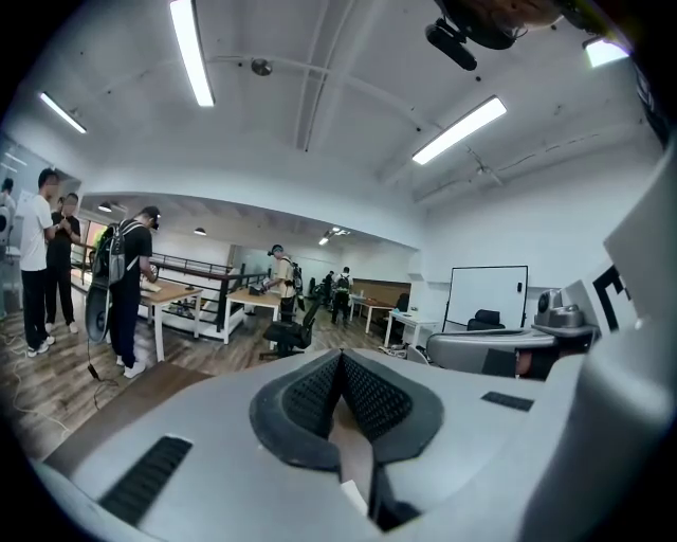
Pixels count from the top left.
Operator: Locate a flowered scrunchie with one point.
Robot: not in the image
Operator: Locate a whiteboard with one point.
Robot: (487, 296)
